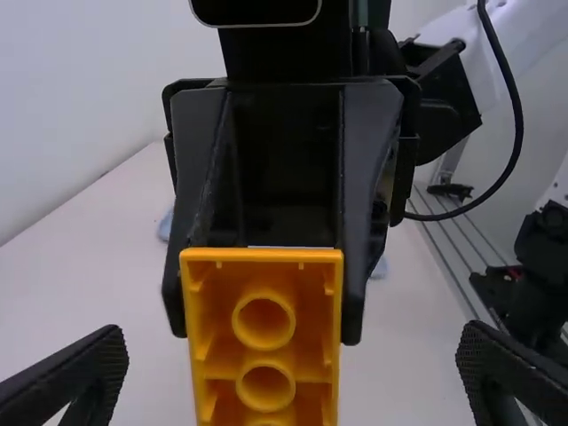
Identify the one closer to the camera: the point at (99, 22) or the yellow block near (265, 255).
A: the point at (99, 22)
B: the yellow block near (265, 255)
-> B
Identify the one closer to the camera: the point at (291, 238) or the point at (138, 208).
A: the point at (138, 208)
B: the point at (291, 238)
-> B
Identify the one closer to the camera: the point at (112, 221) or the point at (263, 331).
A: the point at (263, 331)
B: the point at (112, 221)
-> A
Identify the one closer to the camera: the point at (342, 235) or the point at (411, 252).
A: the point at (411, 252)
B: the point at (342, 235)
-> B
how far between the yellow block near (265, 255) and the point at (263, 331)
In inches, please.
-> 0.6 inches
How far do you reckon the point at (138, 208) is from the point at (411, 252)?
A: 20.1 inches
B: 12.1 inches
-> A
